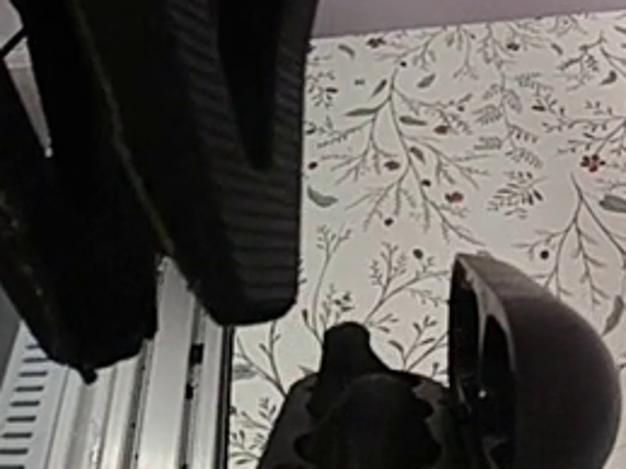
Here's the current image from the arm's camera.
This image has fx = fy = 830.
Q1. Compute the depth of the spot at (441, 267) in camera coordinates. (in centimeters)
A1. About 49 cm

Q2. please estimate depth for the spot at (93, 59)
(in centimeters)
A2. About 7 cm

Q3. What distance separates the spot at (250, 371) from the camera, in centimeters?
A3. About 45 cm

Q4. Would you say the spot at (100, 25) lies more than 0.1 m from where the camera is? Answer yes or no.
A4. No

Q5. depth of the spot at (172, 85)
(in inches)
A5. About 3 in

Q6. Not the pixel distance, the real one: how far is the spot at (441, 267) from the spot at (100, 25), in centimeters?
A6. About 44 cm

